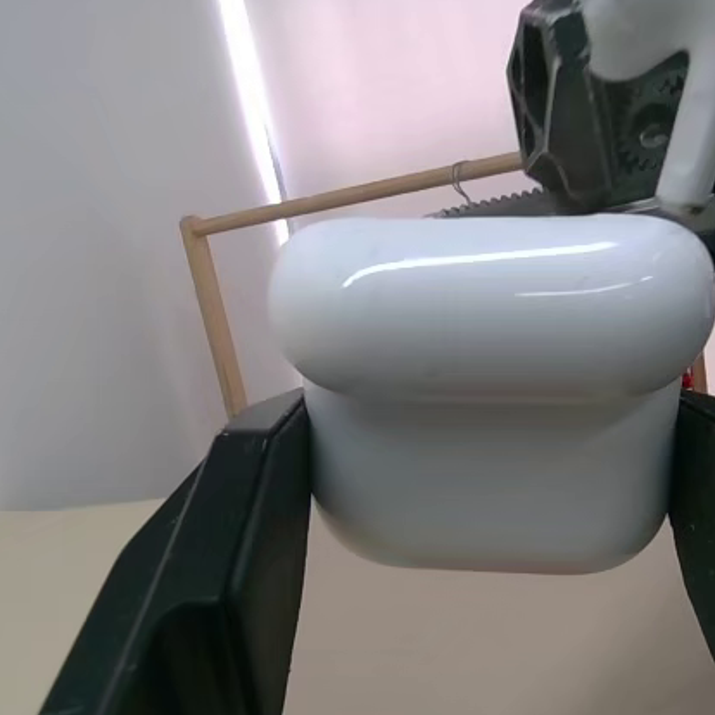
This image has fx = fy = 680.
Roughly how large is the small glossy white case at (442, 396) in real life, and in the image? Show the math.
Real size: about 4.8 cm
Endpoints: (306, 398), (677, 393)
Size in pixels = sqrt((677 - 306)^2 + (398 - 393)^2) = 371 px
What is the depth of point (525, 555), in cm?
9.1
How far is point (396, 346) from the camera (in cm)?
7.4
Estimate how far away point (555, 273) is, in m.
0.072
